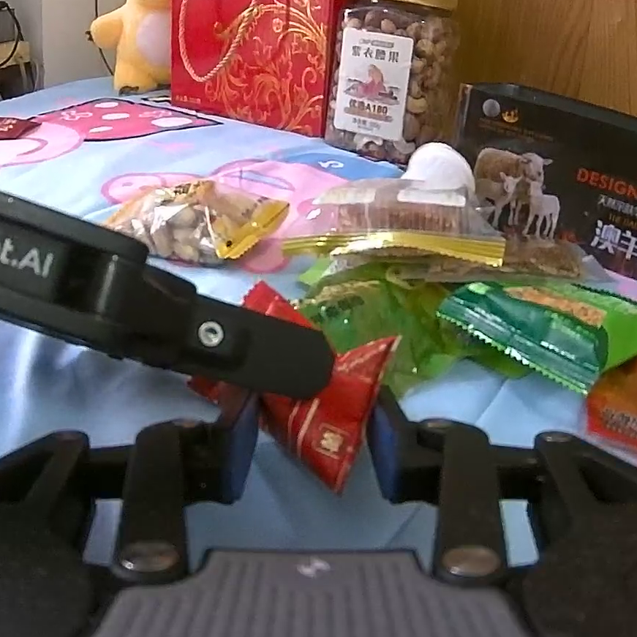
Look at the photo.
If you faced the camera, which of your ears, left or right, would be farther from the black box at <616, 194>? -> right
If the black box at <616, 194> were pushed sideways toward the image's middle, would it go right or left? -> left
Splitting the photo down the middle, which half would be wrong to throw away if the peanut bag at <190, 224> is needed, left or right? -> left
